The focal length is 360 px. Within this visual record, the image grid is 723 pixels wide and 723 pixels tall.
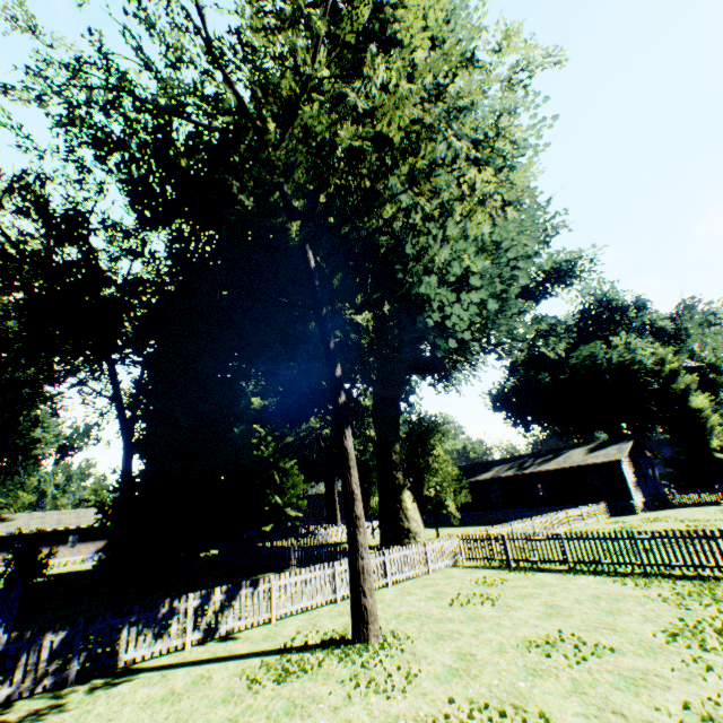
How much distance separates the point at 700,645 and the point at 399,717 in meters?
5.86

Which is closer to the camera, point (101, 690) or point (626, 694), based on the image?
point (626, 694)

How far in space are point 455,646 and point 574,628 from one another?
278 centimetres

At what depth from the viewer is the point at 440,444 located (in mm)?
21516

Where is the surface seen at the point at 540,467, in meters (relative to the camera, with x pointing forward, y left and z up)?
(35.97, -17.82, -10.51)

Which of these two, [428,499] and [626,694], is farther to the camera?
[428,499]

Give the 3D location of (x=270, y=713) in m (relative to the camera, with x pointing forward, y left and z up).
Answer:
(6.14, 1.54, -5.98)

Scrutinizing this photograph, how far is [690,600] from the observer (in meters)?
9.16

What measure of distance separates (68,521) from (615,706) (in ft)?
192

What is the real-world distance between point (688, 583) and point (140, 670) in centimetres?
1497

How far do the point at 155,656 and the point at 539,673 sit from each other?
9.36 m

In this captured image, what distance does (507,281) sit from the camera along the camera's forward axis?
2092cm

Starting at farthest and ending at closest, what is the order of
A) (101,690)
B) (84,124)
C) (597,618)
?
(84,124)
(597,618)
(101,690)

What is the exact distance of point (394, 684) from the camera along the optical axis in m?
6.57

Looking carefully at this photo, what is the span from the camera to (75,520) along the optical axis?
45.6 m

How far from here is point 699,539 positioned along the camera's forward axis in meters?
11.4

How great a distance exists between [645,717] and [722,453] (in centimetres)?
4049

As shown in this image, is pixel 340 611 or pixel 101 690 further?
pixel 340 611

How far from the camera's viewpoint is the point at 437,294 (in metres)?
15.0

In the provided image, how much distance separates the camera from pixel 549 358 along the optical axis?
51281mm

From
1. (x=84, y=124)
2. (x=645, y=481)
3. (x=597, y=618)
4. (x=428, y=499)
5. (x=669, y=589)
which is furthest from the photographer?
(x=645, y=481)

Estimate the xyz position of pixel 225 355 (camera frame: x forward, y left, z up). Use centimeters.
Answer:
(2502, 942, 43)

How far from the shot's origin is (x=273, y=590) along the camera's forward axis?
458 inches
